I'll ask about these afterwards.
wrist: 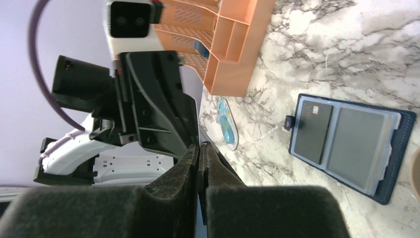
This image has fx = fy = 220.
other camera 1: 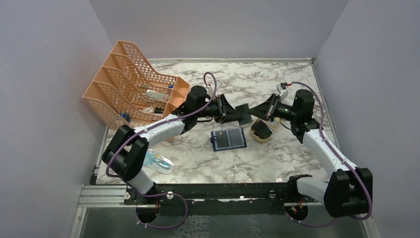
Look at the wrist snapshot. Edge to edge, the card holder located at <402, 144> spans 0.10 meters.
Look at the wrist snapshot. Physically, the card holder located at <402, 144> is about 0.16 meters in length.
